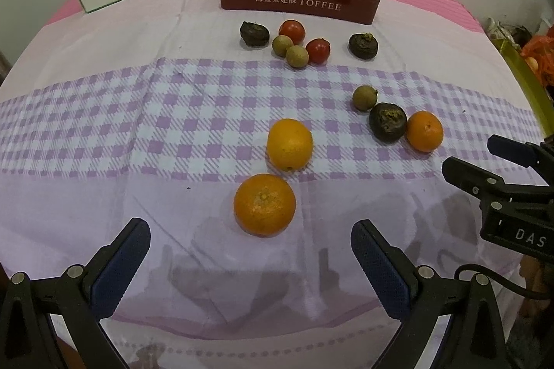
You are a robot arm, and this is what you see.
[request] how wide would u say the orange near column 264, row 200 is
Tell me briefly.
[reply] It's about 1.6 inches across.
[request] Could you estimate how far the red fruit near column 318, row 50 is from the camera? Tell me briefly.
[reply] I'd estimate 8.9 inches.
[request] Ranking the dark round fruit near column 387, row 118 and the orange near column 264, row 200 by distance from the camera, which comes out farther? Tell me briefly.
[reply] Looks like the dark round fruit.
